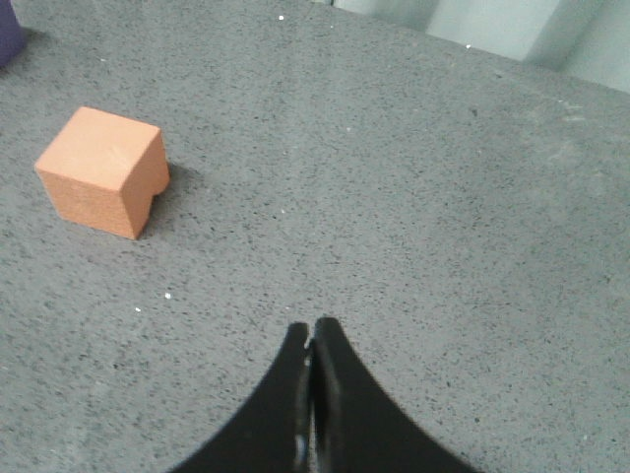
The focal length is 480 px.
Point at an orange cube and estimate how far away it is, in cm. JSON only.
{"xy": [103, 168], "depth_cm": 31.9}
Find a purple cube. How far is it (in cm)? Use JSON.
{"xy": [16, 43], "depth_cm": 44.8}
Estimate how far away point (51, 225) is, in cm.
35.6
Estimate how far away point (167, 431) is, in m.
0.289
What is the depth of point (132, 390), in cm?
30.0
